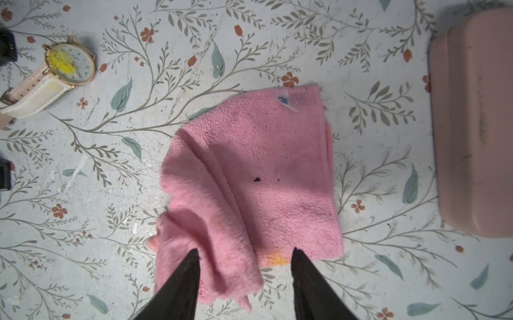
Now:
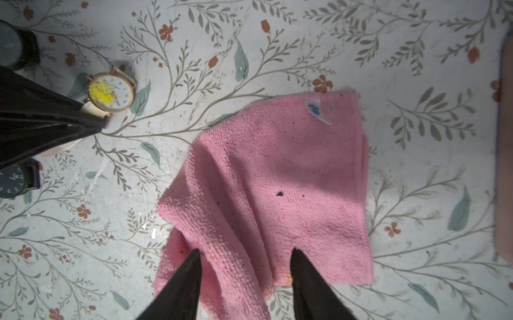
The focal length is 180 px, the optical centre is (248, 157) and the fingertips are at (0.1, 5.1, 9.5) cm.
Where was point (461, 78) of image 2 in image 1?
[400, 73]
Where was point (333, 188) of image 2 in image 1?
[303, 170]
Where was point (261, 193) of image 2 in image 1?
[240, 180]
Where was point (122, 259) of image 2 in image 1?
[100, 258]
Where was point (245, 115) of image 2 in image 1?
[222, 107]
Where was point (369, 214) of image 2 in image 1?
[337, 194]
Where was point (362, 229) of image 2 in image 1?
[331, 206]
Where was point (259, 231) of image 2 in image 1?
[240, 215]
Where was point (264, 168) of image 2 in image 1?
[242, 156]
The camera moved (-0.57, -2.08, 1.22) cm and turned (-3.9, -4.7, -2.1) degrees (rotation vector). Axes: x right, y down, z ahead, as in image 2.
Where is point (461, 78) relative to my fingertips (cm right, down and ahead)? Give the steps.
In image 1: (400, 73)
Lens distortion: small
Corrected for the turn = (400, 73) rotated by (3.9, 4.7, 2.1) degrees = (437, 57)
Shift in x = 437 - 461 = -24 px
Pixels from centre = 437 - 248 = 189 px
Depth = (focal length · move right - pixels from centre · move ahead) / shift = (180 · (-0.57) - 189 · 1.22) / (-24) = (-102.6 - 230.58) / (-24) = -333.18 / (-24) = 13.9 cm
Right of the camera ≈ 16.5 cm
Down from the camera ≈ -5.7 cm
Offset = (right, down, depth) - fingertips = (16.5, -5.7, 13.9) - (0.1, 5.1, 9.5) = (16.4, -10.8, 4.4) cm
Is that point where the fingertips would close? no
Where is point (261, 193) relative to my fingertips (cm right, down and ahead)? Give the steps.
In image 1: (240, 180)
Lens distortion: small
Corrected for the turn = (240, 180) rotated by (3.9, 4.7, 2.1) degrees = (254, 168)
Shift in y = 168 - 193 = -25 px
Pixels from centre = 168 - 157 = 11 px
Depth = (focal length · move down - pixels from centre · move ahead) / shift = (180 · (-2.08) - 11 · 1.22) / (-25) = (-374.4 - 13.42) / (-25) = -387.82 / (-25) = 15.5 cm
Right of the camera ≈ 1.1 cm
Down from the camera ≈ 2.9 cm
Offset = (right, down, depth) - fingertips = (1.1, 2.9, 15.5) - (0.1, 5.1, 9.5) = (1.0, -2.2, 6.0) cm
Is that point where the fingertips would close? no
